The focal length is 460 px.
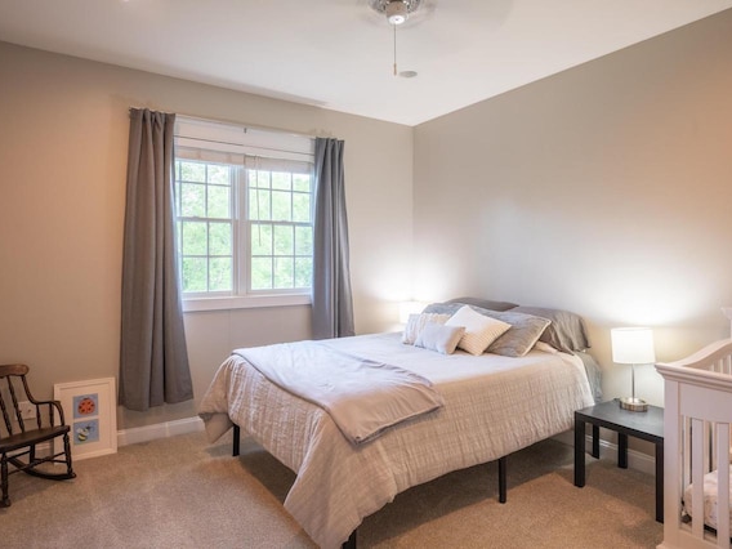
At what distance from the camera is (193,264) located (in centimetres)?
366

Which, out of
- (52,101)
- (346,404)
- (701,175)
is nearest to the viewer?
(346,404)

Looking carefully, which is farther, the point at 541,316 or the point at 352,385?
the point at 541,316

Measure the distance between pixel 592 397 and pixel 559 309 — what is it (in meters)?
0.66

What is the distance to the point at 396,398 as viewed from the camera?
2120mm

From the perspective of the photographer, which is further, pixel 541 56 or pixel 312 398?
pixel 541 56

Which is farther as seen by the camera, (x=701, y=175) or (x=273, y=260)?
(x=273, y=260)

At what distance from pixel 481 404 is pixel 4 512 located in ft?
8.37

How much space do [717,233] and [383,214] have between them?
2742 millimetres

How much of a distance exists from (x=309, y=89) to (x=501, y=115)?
5.21 feet

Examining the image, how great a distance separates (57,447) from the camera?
311 cm

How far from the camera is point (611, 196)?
307 centimetres

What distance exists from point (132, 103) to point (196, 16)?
1.06 m

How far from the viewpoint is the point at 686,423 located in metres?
1.98

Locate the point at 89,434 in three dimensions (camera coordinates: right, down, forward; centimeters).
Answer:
(-187, 109, 317)

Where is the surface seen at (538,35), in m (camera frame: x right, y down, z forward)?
(1.05, -1.45, 2.77)

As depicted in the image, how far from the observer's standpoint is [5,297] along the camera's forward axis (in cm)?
298

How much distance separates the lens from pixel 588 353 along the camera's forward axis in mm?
3180

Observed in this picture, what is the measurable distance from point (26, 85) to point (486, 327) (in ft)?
11.1

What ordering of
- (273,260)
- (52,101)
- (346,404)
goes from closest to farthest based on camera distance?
(346,404), (52,101), (273,260)

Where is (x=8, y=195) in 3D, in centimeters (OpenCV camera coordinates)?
(-227, -50, 298)

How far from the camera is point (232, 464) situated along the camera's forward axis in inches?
118

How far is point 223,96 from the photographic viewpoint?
12.1ft
